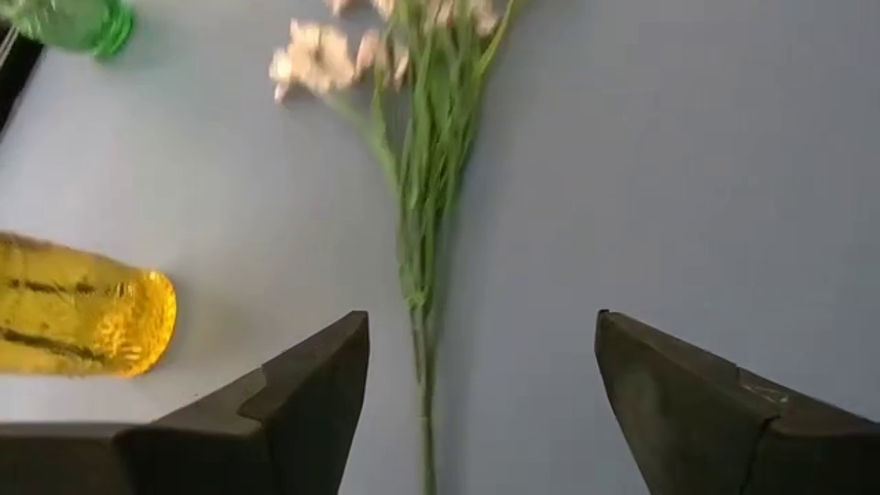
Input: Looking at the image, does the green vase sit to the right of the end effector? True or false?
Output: false
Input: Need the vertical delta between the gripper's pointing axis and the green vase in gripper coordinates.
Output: up by 10.2 centimetres
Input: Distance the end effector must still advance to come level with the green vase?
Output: 27.0 centimetres
